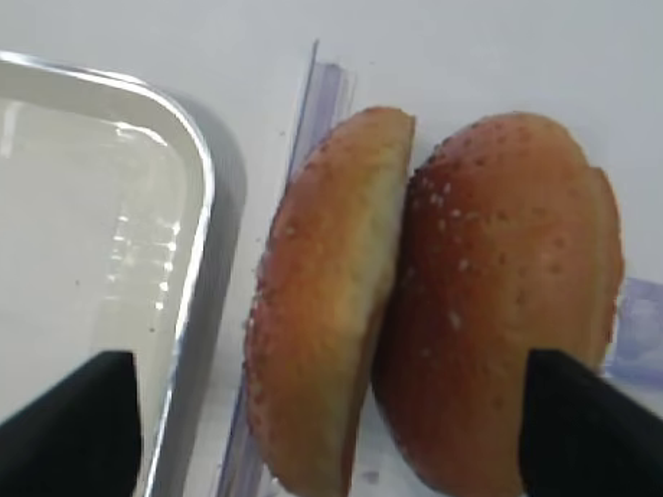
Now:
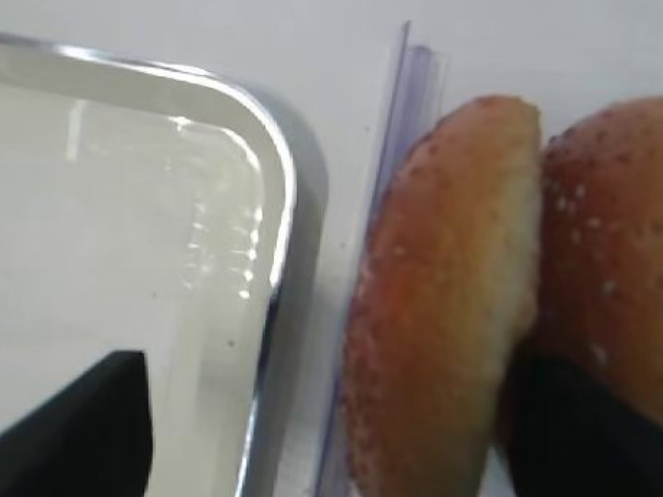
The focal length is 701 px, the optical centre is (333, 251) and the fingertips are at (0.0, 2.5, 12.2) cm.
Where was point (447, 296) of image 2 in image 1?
[324, 264]
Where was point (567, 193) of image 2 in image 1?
[438, 190]
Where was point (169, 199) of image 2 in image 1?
[96, 196]
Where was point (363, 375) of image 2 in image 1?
[258, 337]
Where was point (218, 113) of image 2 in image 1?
[145, 116]
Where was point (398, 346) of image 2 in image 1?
[286, 309]
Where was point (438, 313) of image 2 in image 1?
[317, 279]
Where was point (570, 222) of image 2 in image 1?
[438, 213]
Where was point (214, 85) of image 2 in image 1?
[142, 92]
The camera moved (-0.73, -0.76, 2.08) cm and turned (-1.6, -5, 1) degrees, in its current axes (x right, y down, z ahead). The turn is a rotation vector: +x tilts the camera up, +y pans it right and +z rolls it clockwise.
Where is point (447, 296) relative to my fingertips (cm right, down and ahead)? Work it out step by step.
In image 1: (324, 264)
Lens distortion: small
Corrected for the turn = (324, 264) rotated by (1.6, 5, -1) degrees = (385, 244)
Disparity in x = 385 - 447 = -62 px
Pixels from centre = 385 - 333 = 52 px
Depth = (focal length * move right - pixels from centre * move ahead) / disparity = (701 * (-0.73) - 52 * 2.08) / (-62) = (-511.73 - 108.16) / (-62) = -619.89 / (-62) = 10.0 cm
Right of the camera = (x - centre x) * depth / focal length = (447 - 333) * 10.0 / 701 = 1.6 cm
Down from the camera = (y - centre y) * depth / focal length = (296 - 251) * 10.0 / 701 = 0.6 cm
From the fingertips = (right, down, depth) - fingertips = (1.6, 0.6, 10.0) - (0.0, 2.5, 12.2) = (1.6, -1.9, -2.2) cm
Between the fingers? no
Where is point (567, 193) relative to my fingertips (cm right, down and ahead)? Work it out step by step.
In image 1: (438, 190)
Lens distortion: small
Corrected for the turn = (438, 190) rotated by (1.6, 5, -1) degrees = (501, 167)
Disparity in x = 501 - 567 = -66 px
Pixels from centre = 501 - 333 = 168 px
Depth = (focal length * move right - pixels from centre * move ahead) / disparity = (701 * (-0.73) - 168 * 2.08) / (-66) = (-511.73 - 349.44) / (-66) = -861.17 / (-66) = 13.0 cm
Right of the camera = (x - centre x) * depth / focal length = (567 - 333) * 13.0 / 701 = 4.3 cm
Down from the camera = (y - centre y) * depth / focal length = (193 - 251) * 13.0 / 701 = -1.1 cm
From the fingertips = (right, down, depth) - fingertips = (4.3, -1.1, 13.0) - (0.0, 2.5, 12.2) = (4.3, -3.6, 0.8) cm
Between the fingers? no
